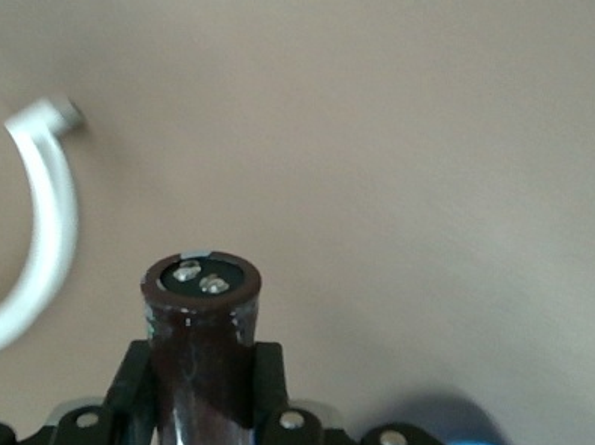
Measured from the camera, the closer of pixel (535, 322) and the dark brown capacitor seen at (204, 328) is the dark brown capacitor seen at (204, 328).
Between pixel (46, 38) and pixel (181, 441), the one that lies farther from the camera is pixel (46, 38).
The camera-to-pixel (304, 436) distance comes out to 11.7 centimeters.
